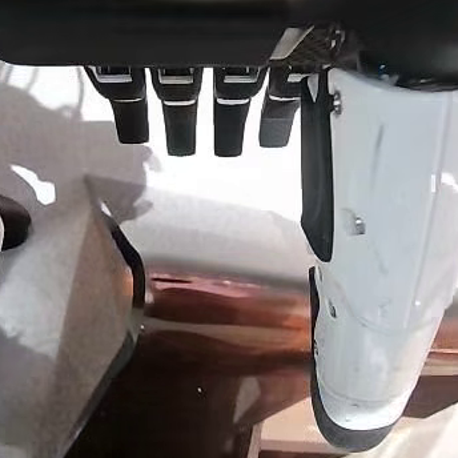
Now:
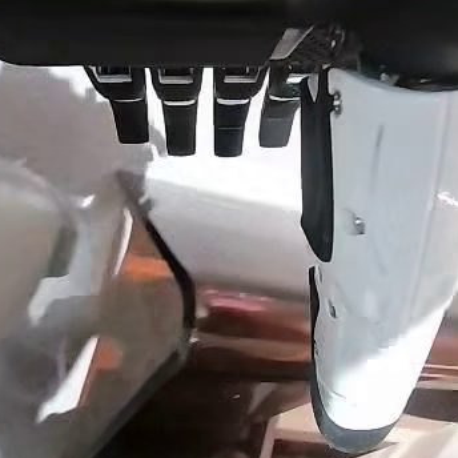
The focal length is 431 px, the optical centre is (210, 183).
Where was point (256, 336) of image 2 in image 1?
[219, 321]
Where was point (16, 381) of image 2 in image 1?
out of view
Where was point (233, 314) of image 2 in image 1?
[193, 299]
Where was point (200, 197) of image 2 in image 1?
[173, 200]
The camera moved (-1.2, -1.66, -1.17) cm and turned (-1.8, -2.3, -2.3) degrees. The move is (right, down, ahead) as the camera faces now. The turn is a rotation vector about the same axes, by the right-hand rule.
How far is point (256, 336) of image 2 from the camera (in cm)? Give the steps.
Same point in image 1: (219, 321)
Lens distortion: small
Without the rotation = (219, 321) rotated by (1.8, 2.3, 2.3) degrees = (231, 307)
Shift in y = 307 - 336 = -29 px
Pixels from centre = 307 - 183 = 124 px
Depth = (focal length * move down - pixels from centre * move ahead) / shift = (431 * (-1.66) - 124 * (-1.17)) / (-29) = (-715.46 - (-145.08)) / (-29) = -570.38 / (-29) = 19.7 cm
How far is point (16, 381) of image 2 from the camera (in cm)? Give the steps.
Same point in image 1: out of view, so can't triangulate
Estimated depth ~ 49.7 cm
